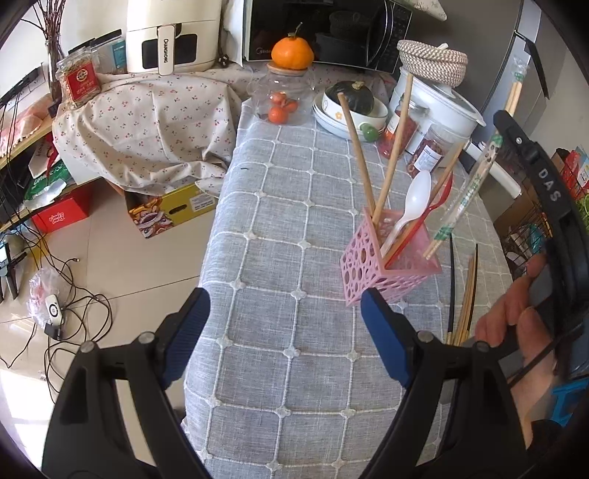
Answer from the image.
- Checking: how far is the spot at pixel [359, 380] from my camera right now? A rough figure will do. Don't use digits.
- twenty centimetres
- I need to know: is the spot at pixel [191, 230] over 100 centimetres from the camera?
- no
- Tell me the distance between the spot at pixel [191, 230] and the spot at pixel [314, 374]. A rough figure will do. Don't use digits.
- fifty-six centimetres
